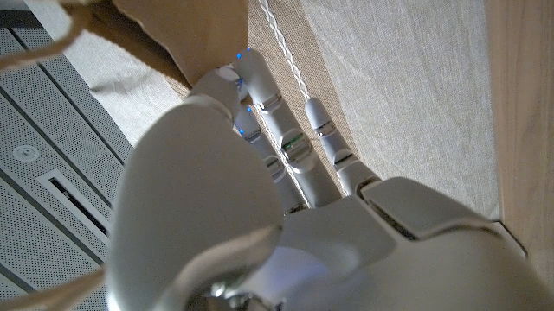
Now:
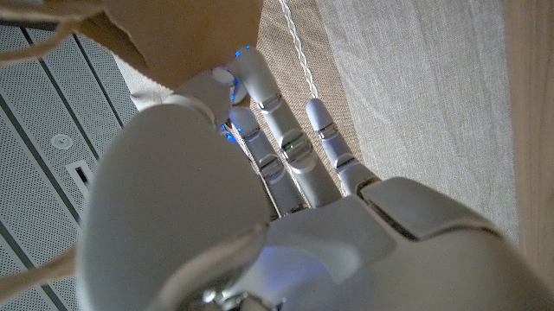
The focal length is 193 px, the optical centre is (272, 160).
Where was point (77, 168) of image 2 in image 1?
[51, 179]
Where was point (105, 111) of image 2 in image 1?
[68, 113]
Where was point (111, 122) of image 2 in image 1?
[78, 124]
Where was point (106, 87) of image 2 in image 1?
[64, 86]
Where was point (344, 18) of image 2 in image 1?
out of view
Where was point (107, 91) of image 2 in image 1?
[66, 90]
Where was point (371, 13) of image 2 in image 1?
out of view
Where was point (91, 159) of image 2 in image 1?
[65, 167]
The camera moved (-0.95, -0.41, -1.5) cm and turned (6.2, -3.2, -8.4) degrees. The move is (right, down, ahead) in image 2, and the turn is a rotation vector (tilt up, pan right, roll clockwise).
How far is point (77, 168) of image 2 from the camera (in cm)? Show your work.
In image 1: (51, 179)
Lens distortion: small
Corrected for the turn = (51, 179) rotated by (-6.2, 3.2, 8.4) degrees = (71, 168)
Disparity in x = 71 − 77 = -6 px, too small to triangulate
Depth ≈ 99.9 cm
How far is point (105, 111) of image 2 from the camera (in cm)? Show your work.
In image 1: (68, 113)
Lens distortion: small
Corrected for the turn = (68, 113) rotated by (-6.2, 3.2, 8.4) degrees = (101, 110)
Disparity in x = 101 − 105 = -4 px, too small to triangulate
Depth ≈ 114.7 cm
